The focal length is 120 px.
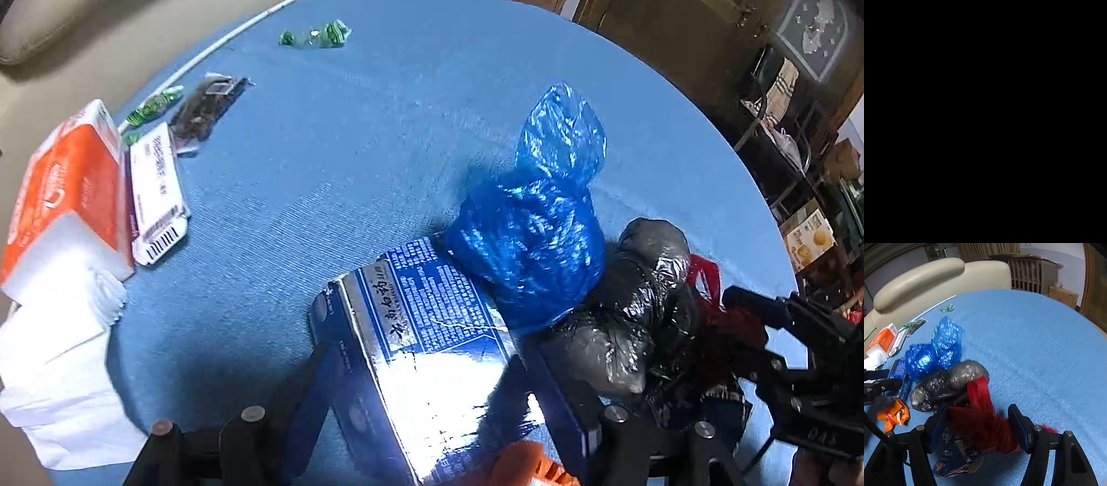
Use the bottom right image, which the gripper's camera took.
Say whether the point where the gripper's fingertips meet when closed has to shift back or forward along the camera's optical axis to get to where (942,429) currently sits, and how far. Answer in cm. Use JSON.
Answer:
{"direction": "back", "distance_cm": 4.1}

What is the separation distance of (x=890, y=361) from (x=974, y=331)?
0.278 meters

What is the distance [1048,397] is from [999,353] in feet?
0.388

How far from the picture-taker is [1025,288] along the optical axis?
1.579 metres

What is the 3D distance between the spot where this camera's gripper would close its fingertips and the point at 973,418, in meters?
0.022

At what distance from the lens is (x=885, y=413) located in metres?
0.134

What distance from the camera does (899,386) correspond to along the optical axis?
14.6cm

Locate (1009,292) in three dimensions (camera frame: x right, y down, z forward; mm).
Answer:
(115, -335, 449)

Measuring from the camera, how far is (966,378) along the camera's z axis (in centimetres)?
13.9

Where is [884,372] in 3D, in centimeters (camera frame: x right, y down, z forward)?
(-20.9, 1.1, 17.1)

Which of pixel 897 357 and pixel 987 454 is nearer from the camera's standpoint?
pixel 987 454

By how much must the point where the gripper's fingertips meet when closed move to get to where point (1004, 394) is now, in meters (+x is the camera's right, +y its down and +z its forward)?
(0.036, -0.004, 0.039)

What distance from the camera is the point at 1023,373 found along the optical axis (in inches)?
7.17

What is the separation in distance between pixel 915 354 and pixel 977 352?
0.379ft

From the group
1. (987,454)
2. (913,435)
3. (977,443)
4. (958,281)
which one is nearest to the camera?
(913,435)

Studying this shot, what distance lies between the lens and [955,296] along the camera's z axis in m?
0.511

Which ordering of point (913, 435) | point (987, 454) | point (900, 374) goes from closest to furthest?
point (913, 435) < point (987, 454) < point (900, 374)

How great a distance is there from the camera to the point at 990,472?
0.096m

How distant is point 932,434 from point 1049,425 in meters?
0.145

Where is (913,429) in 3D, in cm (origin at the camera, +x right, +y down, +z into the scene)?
(-5.2, 4.7, 6.2)

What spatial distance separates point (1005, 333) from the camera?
0.830 ft

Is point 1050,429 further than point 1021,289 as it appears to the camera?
No

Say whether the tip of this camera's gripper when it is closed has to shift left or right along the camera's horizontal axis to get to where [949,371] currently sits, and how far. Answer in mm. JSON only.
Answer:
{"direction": "left", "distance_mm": 40}

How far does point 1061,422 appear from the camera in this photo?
12.3 cm

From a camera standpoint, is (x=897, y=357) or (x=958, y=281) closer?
(x=897, y=357)

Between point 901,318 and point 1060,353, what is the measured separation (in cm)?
65.5

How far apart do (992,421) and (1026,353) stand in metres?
0.147
